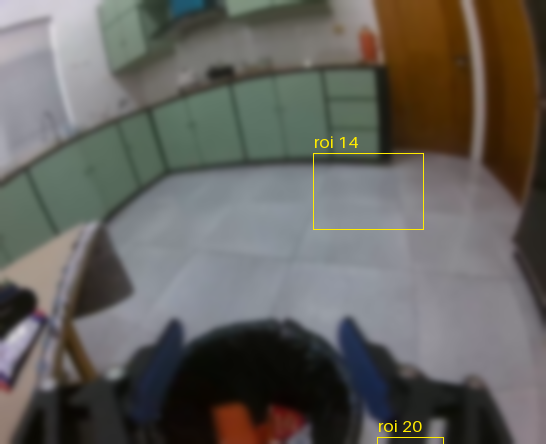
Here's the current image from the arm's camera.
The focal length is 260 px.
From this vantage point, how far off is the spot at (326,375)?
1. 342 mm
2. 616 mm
1. 342 mm
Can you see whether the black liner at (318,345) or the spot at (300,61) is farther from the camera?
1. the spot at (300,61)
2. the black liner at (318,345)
1. the spot at (300,61)
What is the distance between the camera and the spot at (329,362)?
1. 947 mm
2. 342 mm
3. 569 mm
2. 342 mm
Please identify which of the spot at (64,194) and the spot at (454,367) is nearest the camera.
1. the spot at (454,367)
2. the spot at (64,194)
1. the spot at (454,367)
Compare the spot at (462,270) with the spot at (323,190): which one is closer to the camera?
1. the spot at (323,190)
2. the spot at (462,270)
2. the spot at (462,270)
